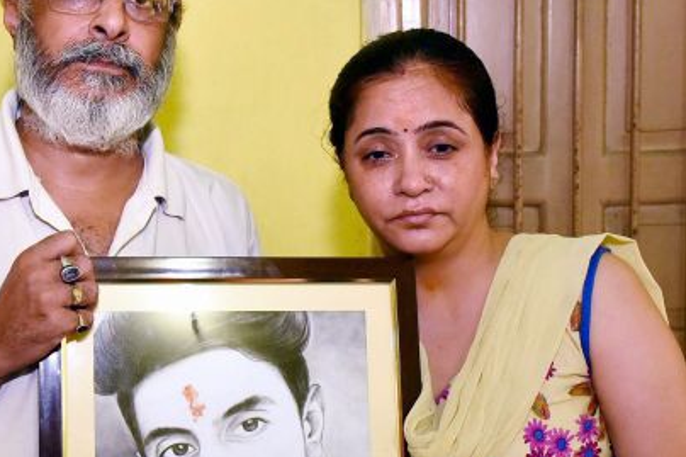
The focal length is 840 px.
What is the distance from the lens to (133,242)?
144 cm

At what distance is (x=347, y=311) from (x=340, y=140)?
1.03 ft

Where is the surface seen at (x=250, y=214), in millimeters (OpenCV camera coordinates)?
(-188, -26, 1701)

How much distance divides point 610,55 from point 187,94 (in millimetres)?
1168

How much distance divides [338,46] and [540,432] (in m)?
1.22

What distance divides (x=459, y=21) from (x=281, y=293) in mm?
1279

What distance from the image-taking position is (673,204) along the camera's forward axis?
2490 mm

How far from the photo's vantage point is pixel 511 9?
95.0 inches

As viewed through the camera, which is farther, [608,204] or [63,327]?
[608,204]

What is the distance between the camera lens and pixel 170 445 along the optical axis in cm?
115

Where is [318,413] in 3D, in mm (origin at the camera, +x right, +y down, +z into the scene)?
(-36, 268, 1204)

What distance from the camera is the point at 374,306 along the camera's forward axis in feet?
4.07

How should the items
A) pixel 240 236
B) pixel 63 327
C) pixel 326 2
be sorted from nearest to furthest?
pixel 63 327
pixel 240 236
pixel 326 2

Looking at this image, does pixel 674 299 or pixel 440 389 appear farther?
pixel 674 299

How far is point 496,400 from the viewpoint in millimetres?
1233

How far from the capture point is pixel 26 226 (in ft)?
4.44

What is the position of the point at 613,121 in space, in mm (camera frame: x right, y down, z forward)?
(734, -286, 2446)

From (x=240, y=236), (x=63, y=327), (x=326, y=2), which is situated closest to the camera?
(x=63, y=327)

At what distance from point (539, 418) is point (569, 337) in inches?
5.0

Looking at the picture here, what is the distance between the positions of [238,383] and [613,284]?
1.85 feet

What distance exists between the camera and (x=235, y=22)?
2.14 meters

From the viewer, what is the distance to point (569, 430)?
4.08 feet

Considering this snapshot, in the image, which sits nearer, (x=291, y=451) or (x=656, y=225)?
(x=291, y=451)
